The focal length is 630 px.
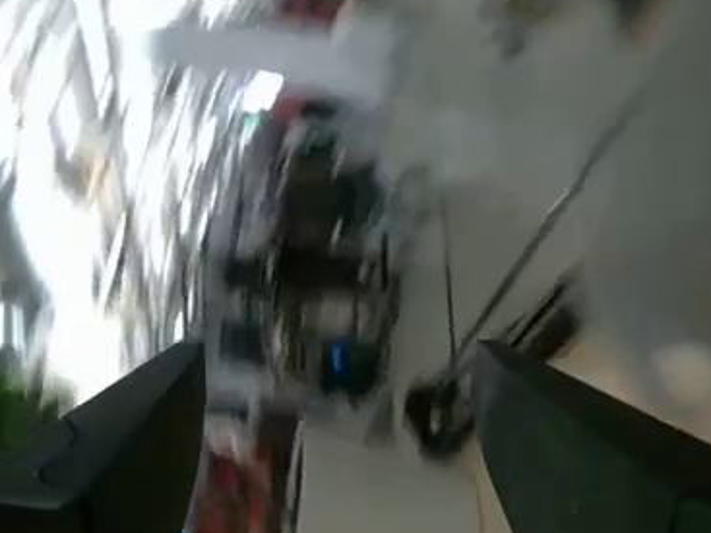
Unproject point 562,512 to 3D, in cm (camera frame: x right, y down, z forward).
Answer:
(2.5, 3.0, 8.1)

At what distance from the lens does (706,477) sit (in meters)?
0.066

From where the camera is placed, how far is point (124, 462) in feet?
0.209

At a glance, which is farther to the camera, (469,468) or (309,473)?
(469,468)

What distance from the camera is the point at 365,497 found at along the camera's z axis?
1.553 ft

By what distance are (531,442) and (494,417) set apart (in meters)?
0.011

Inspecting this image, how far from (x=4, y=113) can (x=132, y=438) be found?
3631 millimetres

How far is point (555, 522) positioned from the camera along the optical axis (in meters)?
0.083

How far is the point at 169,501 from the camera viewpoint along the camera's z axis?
80 millimetres

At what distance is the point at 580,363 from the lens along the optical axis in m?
0.370

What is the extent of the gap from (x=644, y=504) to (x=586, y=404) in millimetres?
18

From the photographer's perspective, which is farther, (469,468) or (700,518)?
(469,468)

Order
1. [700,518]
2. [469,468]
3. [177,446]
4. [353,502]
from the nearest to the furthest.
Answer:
[700,518] → [177,446] → [353,502] → [469,468]

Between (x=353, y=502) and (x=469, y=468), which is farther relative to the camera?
(x=469, y=468)

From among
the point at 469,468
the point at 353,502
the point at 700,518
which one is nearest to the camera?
the point at 700,518

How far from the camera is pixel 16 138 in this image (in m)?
3.155

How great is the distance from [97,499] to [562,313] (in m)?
0.360

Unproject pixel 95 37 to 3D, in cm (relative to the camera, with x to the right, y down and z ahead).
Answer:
(-135.3, -119.2, 314.0)

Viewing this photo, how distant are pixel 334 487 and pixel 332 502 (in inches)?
0.44

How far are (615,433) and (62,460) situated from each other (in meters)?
0.061

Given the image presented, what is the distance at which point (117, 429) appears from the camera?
0.069 m

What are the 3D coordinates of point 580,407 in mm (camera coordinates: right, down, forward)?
(28, 18, 82)

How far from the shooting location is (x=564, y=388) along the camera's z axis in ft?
0.291
